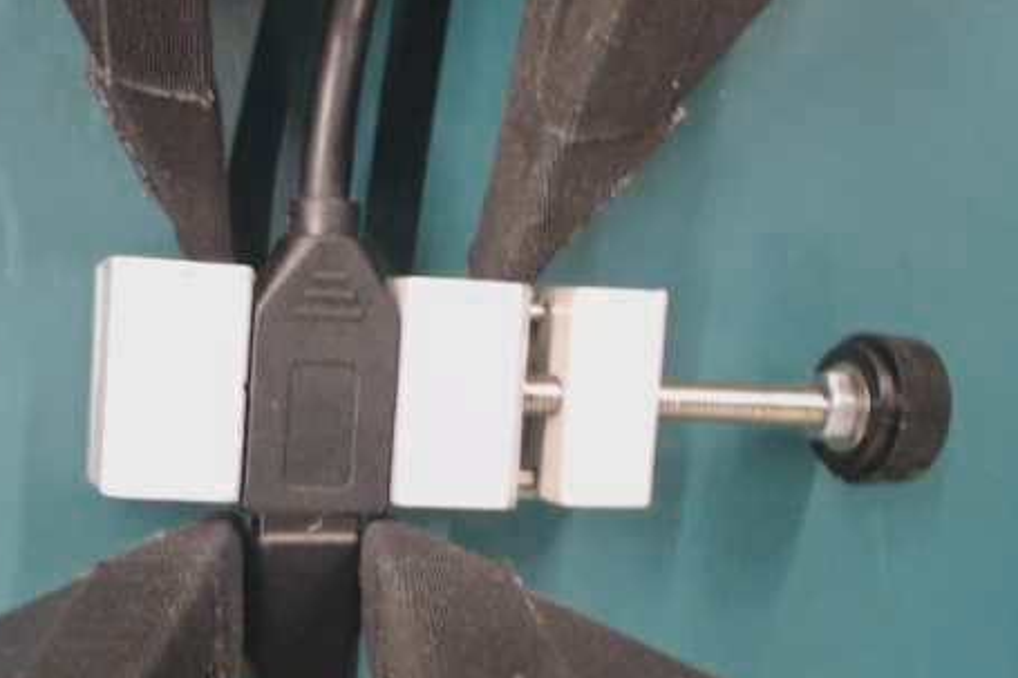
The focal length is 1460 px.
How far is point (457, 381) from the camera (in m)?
0.166
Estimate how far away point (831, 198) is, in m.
0.190
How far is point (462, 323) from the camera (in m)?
0.165
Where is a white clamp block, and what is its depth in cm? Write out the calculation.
Location: (171, 318)
Edges: (161, 501), (176, 259)
Size in the image = √((176 - 161)² + (501 - 259)²) = 242 px
Physical size ≈ 2.7 cm
Distance from the camera = focal length · physical size / size in the image = 1460 · 2.7 / 242 = 16.3 cm
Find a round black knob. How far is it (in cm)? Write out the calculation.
Location: (907, 379)
Edges: (881, 483), (885, 337)
Size in the image = √((885 - 881)² + (483 - 337)²) = 146 px
Physical size ≈ 1.8 cm
Distance from the camera = focal length · physical size / size in the image = 1460 · 1.8 / 146 = 18.0 cm
